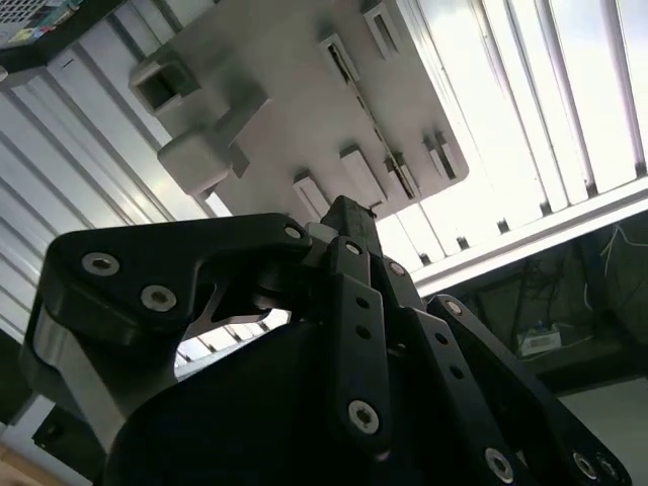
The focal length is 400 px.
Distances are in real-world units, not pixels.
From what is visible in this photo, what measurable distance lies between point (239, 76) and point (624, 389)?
1.81m

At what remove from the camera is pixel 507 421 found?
96 mm

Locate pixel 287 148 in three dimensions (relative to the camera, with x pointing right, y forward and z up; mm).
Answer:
(-30, 340, 78)

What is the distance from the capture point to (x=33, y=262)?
16.90 inches

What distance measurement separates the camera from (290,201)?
36.7 centimetres

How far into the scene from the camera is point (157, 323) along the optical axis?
7.0cm

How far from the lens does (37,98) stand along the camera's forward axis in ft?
1.10

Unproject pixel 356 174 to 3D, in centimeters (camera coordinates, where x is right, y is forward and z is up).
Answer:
(2.9, 34.0, 5.5)

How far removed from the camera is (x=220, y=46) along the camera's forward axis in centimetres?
30.2

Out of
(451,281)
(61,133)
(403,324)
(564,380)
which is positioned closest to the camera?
(403,324)

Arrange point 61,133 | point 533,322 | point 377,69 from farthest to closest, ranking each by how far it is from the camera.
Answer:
1. point 533,322
2. point 61,133
3. point 377,69

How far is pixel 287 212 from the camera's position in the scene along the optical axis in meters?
0.37

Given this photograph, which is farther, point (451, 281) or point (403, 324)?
point (451, 281)

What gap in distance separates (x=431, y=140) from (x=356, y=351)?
285 mm

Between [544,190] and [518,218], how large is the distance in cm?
3.2

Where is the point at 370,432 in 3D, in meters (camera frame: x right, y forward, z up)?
(0.008, 0.063, -0.030)

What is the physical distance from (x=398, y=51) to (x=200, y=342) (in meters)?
0.38

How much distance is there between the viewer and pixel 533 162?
34.6 cm

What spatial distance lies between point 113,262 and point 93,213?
1.208ft

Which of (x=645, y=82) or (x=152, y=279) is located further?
(x=645, y=82)

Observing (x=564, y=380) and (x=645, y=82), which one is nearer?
(x=645, y=82)

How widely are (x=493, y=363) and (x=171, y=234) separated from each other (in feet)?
0.29

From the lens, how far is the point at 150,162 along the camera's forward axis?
0.36 meters
